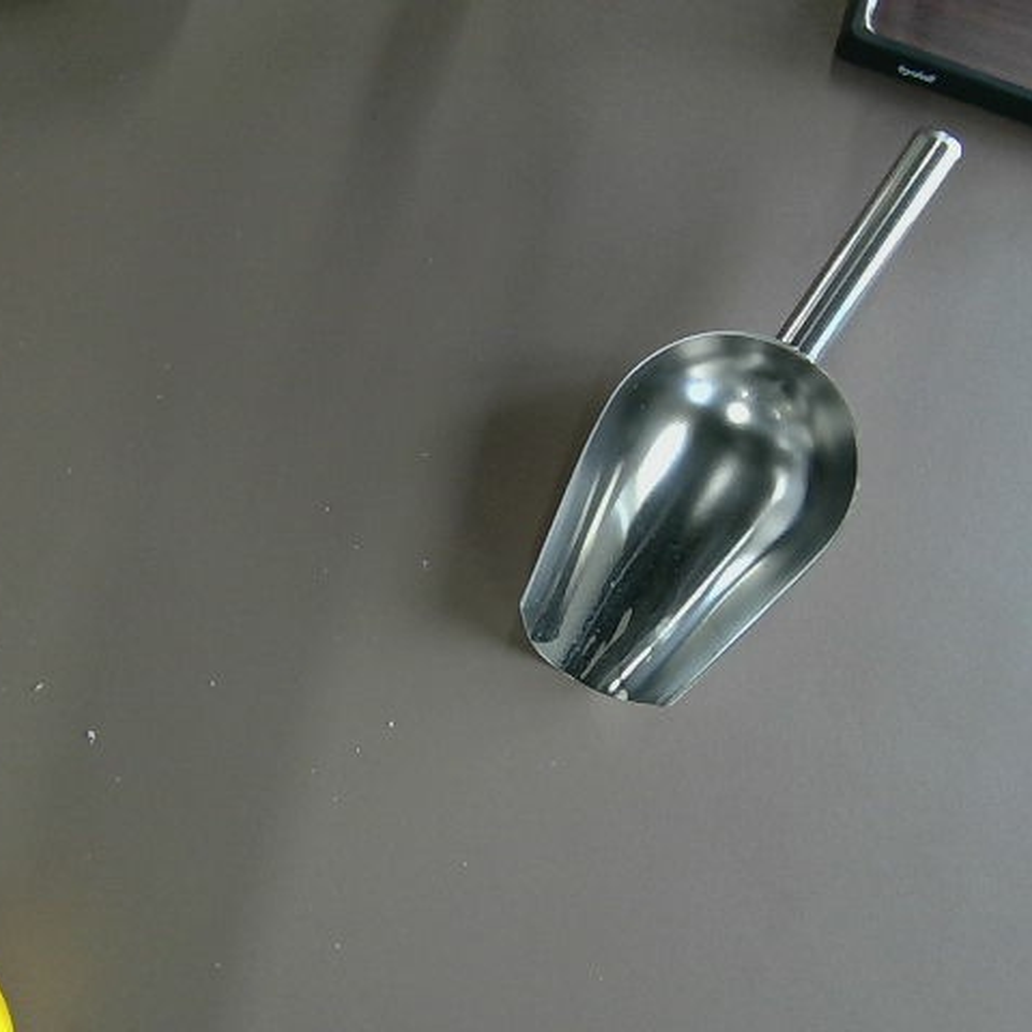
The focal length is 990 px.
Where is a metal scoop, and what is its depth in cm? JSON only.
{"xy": [712, 484], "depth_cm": 37.5}
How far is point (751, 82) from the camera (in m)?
0.407
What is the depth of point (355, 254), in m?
0.392
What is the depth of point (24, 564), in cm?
37.7
